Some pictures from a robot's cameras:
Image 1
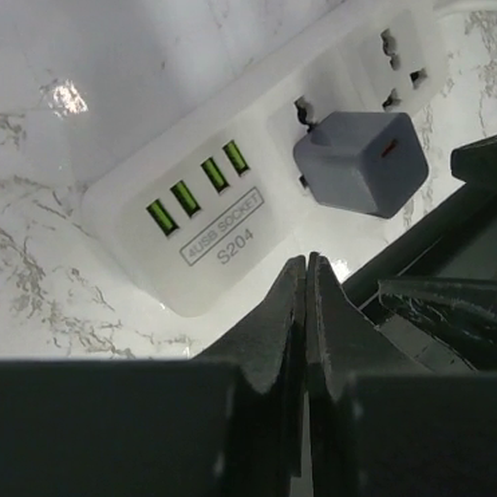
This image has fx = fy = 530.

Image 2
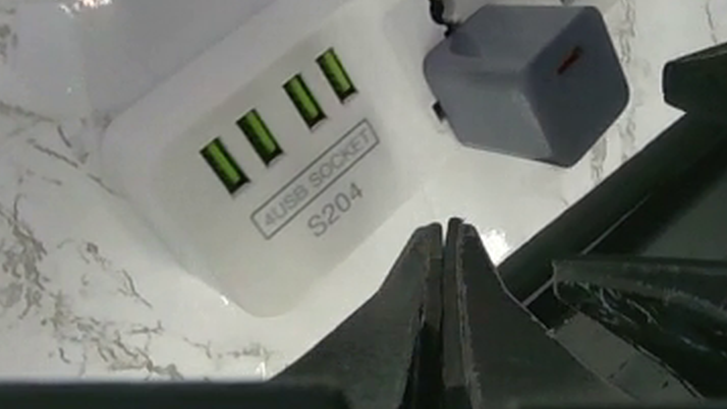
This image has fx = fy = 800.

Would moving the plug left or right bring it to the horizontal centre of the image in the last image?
left
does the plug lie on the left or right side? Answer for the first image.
right
